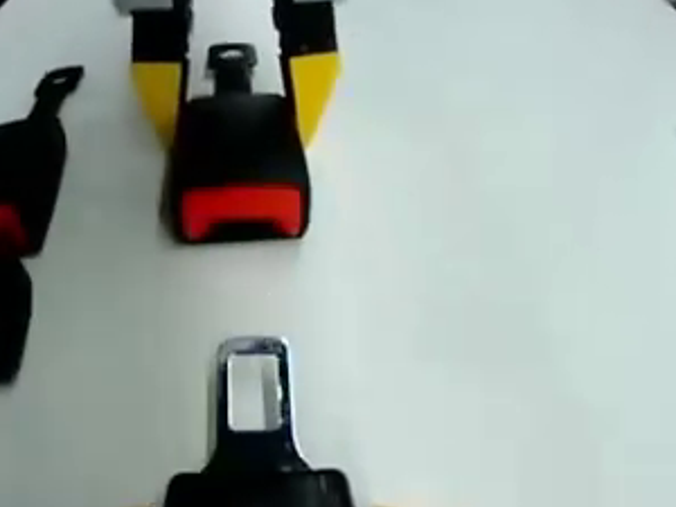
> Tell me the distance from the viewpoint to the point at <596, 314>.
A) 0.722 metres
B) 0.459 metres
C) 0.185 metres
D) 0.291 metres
C
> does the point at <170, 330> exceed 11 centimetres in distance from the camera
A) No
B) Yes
B
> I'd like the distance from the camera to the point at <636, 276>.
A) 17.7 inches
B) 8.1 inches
B
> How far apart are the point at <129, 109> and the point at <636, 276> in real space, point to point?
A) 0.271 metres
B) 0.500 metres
A
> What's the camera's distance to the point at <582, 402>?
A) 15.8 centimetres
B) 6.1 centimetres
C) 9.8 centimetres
A
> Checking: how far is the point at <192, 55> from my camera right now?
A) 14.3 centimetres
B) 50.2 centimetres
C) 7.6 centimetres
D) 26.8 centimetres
D
